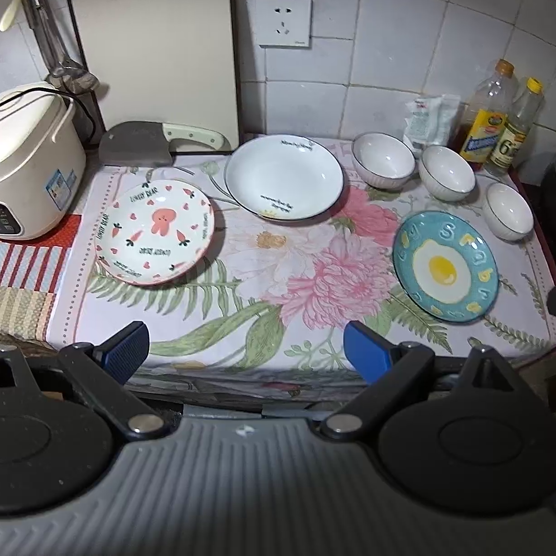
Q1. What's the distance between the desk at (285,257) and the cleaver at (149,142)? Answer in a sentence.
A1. Measured point to point, the desk and the cleaver are 13.1 inches apart.

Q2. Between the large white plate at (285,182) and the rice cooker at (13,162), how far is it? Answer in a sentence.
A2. The real-world distance between the rice cooker and the large white plate at (285,182) is approximately 18.0 inches.

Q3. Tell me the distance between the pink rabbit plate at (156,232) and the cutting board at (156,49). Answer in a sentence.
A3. From the pink rabbit plate at (156,232) to the cutting board it is 12.2 inches.

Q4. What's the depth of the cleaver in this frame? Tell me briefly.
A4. The cleaver sits 23.6 inches from the camera.

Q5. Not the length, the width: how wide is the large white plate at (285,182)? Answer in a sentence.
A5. The width across the large white plate at (285,182) works out to 8.1 inches.

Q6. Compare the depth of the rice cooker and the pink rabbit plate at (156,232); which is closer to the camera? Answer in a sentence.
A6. Between the rice cooker and the pink rabbit plate at (156,232), the one closer to the camera is the rice cooker.

